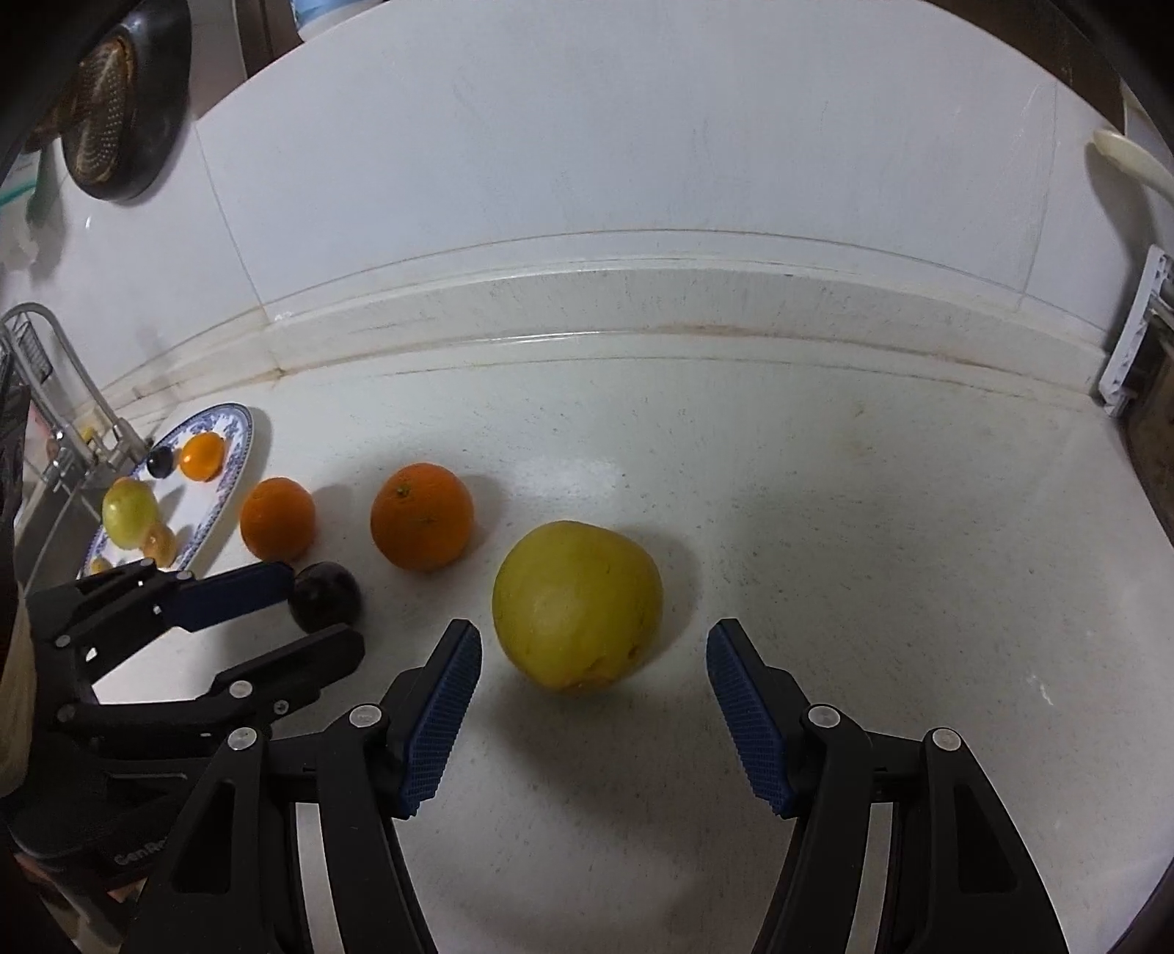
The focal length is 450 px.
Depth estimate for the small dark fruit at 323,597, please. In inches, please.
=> around 5.6 in
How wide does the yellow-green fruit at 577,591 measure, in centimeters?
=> around 4.5 cm
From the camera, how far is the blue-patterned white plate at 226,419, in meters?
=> around 0.262 m
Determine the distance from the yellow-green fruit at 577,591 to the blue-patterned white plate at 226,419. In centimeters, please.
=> around 33.1 cm
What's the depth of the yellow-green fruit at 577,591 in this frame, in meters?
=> around 0.111 m
